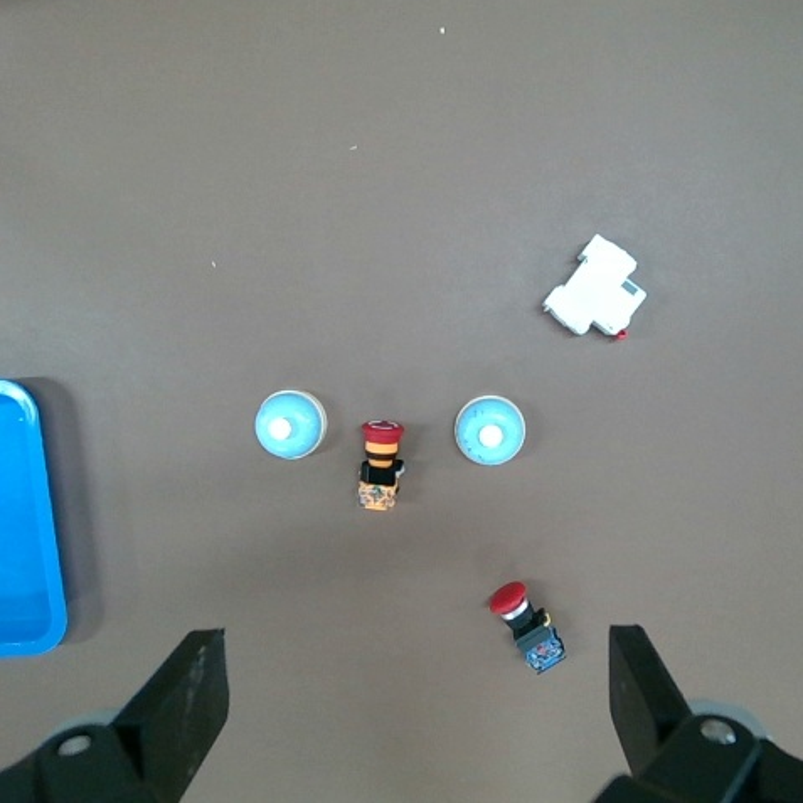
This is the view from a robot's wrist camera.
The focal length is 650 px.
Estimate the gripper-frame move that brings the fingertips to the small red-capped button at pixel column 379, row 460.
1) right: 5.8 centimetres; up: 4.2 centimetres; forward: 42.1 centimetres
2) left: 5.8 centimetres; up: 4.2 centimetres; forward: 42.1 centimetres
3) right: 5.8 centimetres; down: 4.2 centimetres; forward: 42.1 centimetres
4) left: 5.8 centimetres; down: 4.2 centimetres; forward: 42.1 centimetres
4
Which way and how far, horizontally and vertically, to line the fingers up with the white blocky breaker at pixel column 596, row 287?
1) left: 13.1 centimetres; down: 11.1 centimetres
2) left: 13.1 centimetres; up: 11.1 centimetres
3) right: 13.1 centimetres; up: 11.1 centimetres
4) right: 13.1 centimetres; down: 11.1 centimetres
3
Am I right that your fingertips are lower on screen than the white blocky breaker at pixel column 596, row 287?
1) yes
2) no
1
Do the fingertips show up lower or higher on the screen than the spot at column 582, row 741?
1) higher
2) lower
1
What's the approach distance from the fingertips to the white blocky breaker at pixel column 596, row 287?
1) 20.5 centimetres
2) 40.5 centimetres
2
